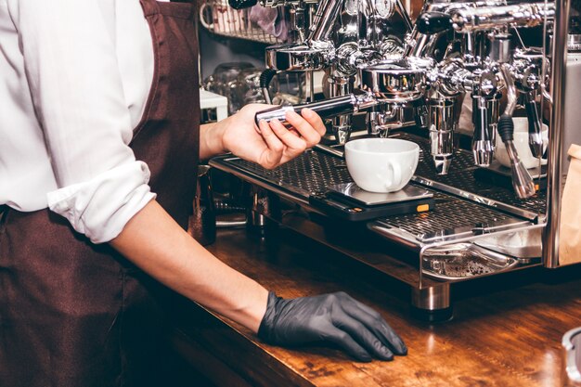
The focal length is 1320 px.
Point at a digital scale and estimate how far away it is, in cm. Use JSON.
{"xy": [371, 201], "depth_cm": 184.4}
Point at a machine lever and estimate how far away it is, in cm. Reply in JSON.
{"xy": [315, 107], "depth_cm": 187.0}
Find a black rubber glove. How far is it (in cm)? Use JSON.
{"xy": [330, 325], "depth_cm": 170.8}
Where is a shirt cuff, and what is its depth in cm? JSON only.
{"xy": [104, 200], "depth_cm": 161.6}
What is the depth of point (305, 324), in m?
1.712
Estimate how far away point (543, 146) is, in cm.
179.9
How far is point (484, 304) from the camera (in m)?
1.857
